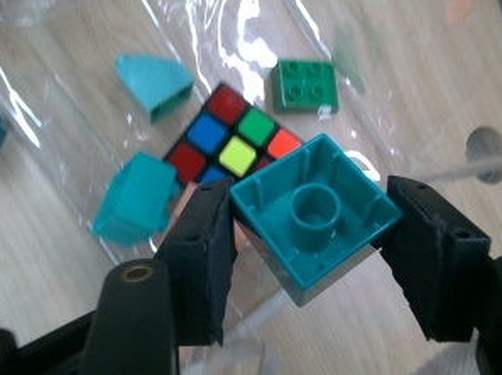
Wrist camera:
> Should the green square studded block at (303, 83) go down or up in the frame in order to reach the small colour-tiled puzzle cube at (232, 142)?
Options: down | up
down
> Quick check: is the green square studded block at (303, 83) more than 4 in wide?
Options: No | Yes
No
